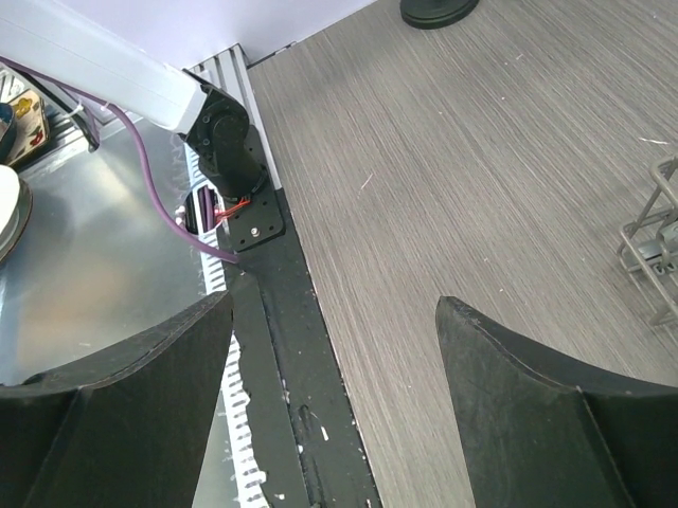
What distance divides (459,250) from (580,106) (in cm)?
21.2

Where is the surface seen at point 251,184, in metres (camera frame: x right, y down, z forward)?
(-0.111, -0.086, 0.517)

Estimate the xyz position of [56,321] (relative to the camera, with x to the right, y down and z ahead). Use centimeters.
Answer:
(-38.6, 9.2, 55.9)

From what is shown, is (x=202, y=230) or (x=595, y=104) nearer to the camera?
(x=595, y=104)

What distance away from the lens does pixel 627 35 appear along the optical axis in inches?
18.28

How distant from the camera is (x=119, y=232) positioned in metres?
0.597

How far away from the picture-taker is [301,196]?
20.34 inches

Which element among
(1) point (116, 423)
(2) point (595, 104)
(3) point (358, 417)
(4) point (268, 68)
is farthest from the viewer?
(4) point (268, 68)

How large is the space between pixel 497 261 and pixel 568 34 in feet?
1.018

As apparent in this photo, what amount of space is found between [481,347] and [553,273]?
0.321m

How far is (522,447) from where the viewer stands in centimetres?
8.0

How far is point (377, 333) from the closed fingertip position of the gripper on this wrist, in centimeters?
27.0

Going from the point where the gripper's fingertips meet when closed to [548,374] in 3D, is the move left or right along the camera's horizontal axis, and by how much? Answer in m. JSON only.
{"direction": "right", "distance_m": 0.041}

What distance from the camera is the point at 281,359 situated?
430 millimetres

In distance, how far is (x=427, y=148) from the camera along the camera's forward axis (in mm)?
486

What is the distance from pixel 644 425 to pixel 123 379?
0.264 ft

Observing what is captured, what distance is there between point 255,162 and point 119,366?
462 millimetres

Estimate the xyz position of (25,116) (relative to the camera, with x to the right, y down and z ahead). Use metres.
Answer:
(-0.616, -0.268, 0.803)

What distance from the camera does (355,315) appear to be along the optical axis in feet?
1.394

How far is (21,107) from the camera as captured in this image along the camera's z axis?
0.825 meters

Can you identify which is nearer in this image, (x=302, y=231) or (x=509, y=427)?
(x=509, y=427)

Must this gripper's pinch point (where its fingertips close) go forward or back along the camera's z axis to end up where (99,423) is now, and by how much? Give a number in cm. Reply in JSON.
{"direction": "back", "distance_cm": 8.1}

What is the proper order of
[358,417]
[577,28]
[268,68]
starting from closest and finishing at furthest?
[358,417]
[577,28]
[268,68]

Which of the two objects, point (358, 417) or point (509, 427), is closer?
point (509, 427)

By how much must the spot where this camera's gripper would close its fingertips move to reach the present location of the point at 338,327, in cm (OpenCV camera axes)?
(0.1, 5.8, 27.6)

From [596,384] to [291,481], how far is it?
0.367m

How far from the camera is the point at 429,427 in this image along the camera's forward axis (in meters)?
0.358
